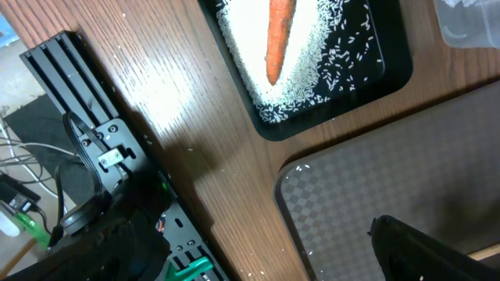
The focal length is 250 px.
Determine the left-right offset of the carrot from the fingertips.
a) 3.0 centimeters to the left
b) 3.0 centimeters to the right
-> b
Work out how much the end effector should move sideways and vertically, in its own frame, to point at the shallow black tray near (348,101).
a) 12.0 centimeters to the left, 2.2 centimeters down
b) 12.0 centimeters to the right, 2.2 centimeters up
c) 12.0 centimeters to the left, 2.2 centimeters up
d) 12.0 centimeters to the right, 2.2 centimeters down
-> d
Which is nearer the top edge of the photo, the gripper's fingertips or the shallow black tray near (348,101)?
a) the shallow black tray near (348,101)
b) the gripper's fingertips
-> a
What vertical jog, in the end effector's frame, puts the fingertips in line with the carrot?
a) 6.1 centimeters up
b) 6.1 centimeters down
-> a
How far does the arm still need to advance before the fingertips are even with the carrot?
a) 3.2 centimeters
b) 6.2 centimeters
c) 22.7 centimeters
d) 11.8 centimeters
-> c
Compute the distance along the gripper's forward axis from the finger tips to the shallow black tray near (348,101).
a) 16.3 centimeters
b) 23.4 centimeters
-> b
